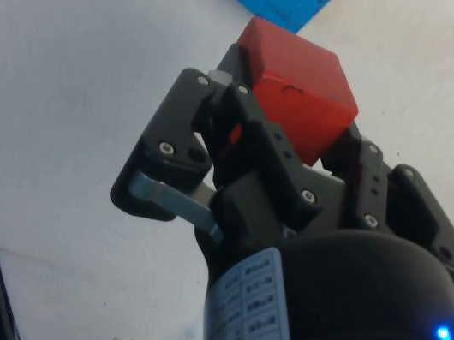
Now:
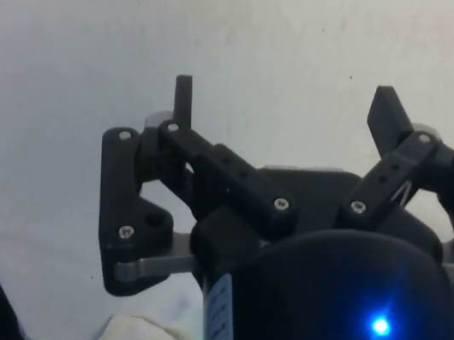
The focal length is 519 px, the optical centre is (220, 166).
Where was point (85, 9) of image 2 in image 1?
[164, 69]
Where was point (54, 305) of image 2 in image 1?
[59, 325]
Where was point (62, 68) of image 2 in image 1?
[127, 118]
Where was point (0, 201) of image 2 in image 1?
[31, 228]
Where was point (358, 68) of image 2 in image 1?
[408, 149]
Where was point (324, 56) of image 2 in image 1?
[380, 135]
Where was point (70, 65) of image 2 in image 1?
[135, 116]
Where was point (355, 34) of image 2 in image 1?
[413, 120]
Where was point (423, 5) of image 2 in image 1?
out of view
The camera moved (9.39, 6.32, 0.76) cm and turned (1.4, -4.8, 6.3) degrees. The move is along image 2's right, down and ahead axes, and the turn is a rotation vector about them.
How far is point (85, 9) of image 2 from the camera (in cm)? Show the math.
Same point in image 1: (164, 69)
Lens distortion: small
Corrected for the turn = (164, 69) rotated by (-1.4, 4.8, -6.3) degrees = (198, 87)
Shift in x = 198 - 85 = 113 px
Pixels from centre = 198 - 220 = -22 px
Depth = (focal length · move right - pixels from centre · move ahead) / shift = (519 · 9.39 - (-22) · 0.76) / 113 = (4873.41 - (-16.72)) / 113 = 4890.13 / 113 = 43.3 cm
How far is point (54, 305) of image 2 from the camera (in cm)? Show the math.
Same point in image 1: (59, 325)
Lens distortion: small
Corrected for the turn = (59, 325) rotated by (-1.4, 4.8, -6.3) degrees = (123, 350)
Shift in x = 123 - 54 = 69 px
Pixels from centre = 123 - 220 = -97 px
Depth = (focal length · move right - pixels from centre · move ahead) / shift = (519 · 9.39 - (-97) · 0.76) / 69 = (4873.41 - (-73.72)) / 69 = 4947.13 / 69 = 71.7 cm
